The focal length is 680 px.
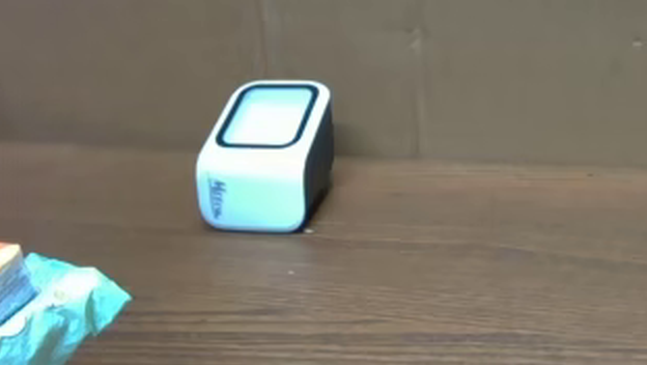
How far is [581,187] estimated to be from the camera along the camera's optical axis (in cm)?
55.2

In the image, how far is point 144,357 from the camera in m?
0.420

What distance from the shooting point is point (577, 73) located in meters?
0.558

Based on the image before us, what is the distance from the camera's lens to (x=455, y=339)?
393 mm

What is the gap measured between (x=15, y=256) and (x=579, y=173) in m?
0.461

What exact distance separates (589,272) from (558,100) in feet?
0.642

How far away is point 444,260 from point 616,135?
0.721 ft

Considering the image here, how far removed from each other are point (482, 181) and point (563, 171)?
7.5 centimetres

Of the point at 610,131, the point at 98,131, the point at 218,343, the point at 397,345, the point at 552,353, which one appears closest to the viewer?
the point at 552,353

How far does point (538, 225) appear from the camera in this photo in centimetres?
50.2

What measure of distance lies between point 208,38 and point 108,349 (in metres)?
0.350

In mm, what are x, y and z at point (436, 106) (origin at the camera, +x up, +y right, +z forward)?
(70, 107, 621)

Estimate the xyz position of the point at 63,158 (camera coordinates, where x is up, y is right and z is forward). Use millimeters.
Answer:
(25, -268, 755)

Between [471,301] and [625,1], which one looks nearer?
[471,301]

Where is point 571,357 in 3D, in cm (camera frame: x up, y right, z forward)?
(-9.9, 14.0, 36.2)

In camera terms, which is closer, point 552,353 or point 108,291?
point 108,291

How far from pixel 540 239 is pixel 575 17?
0.197 meters

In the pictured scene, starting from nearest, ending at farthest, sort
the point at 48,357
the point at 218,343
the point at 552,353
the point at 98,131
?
the point at 48,357 < the point at 552,353 < the point at 218,343 < the point at 98,131

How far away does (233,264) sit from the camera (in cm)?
50.8

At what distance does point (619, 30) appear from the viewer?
1.744ft

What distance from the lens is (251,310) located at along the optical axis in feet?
1.477

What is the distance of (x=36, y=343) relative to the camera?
0.272 meters

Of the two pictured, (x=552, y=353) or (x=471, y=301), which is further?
(x=471, y=301)
